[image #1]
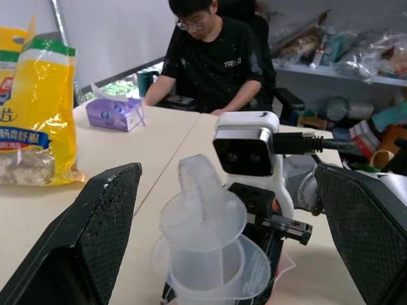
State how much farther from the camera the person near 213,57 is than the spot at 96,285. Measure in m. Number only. 1.042
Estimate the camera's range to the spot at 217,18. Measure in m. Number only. 1.050
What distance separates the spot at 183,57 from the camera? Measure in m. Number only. 1.153
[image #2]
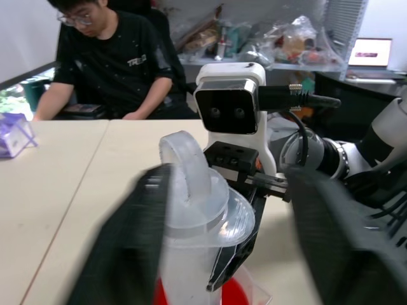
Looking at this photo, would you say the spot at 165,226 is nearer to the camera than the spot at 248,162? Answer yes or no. yes
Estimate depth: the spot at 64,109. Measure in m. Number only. 0.946
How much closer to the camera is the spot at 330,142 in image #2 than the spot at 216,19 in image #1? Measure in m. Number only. 0.739
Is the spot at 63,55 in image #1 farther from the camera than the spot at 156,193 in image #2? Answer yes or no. yes
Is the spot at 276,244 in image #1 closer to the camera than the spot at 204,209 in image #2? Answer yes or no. no
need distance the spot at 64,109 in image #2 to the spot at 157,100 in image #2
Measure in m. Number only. 0.354
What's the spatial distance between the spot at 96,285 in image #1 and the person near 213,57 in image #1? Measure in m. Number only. 1.143
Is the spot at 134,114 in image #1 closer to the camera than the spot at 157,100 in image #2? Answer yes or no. yes
